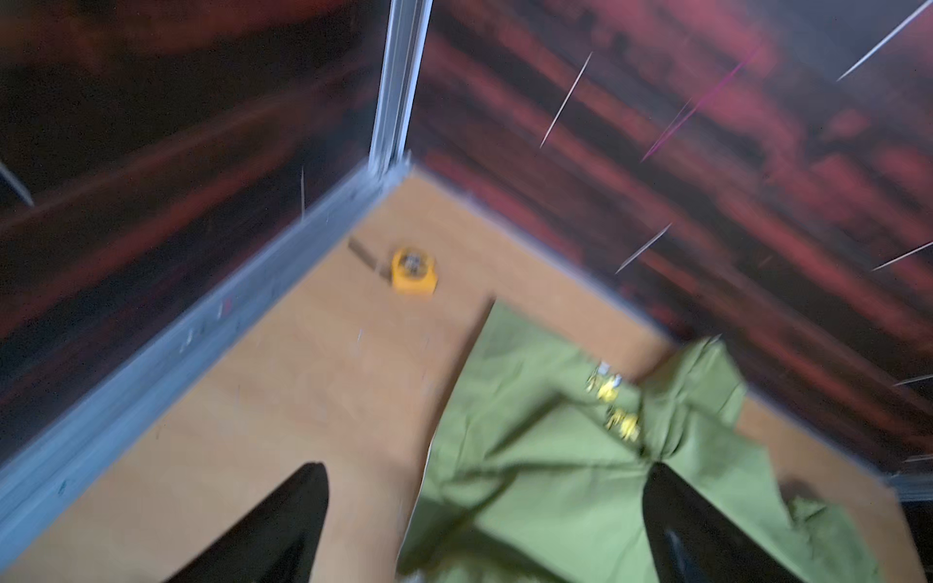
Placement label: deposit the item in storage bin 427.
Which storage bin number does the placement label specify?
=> The label specifies storage bin 427.
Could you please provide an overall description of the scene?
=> The photo shows the corner of a wooden-looking surface enclosed by dark panels with reddish streaks and a metal frame. A crumpled green cloth lies on the surface with small shiny yellow and silver items on it, and a yellow tape measure rests nearby. Two dark gripper fingers are visible at the lower edge.
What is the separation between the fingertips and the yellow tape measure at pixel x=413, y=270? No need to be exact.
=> 0.37m
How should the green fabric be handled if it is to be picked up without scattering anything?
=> The small shiny items resting on it should be removed first, after which the fabric may be pinched at a raised fold and lifted slowly.
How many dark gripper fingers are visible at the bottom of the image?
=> Two fingers
